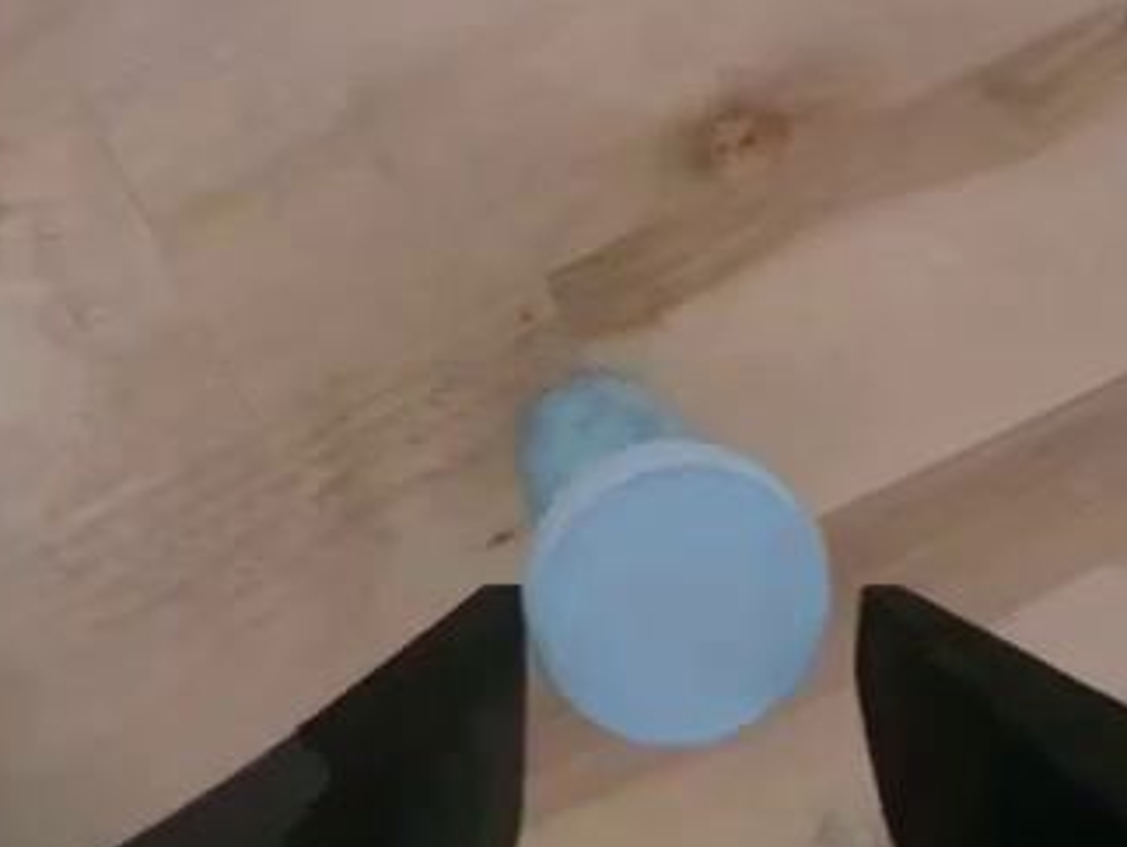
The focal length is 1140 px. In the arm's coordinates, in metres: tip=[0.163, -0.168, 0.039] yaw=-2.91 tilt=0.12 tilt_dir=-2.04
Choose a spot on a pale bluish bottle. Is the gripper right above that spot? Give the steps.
Pale bluish bottle: at (677, 572)
Going straight down, the gripper lands at: (684, 639)
Gap right in the image ≈ -0.004 m
Gap up in the image ≈ 0.016 m
Image right, in the arm's axes = (cos(yaw), sin(yaw)) = (cos(-2.91), sin(-2.91)) = (-0.973, -0.230)
Image up, in the arm's axes = (-sin(yaw), cos(yaw)) = (0.230, -0.973)
Move = gap right * image right + gap up * image up = -0.004 * (-0.973, -0.230) + 0.016 * (0.230, -0.973) = (0.008, -0.015) m
New position = tip + move = (0.163, -0.168) + (0.008, -0.015) = (0.171, -0.183) m
Length of the move = sqrt(0.008^2 + (-0.015)^2) = 0.017 m
Lined up (within 0.02 m)? 0.017 < 0.02, so yes
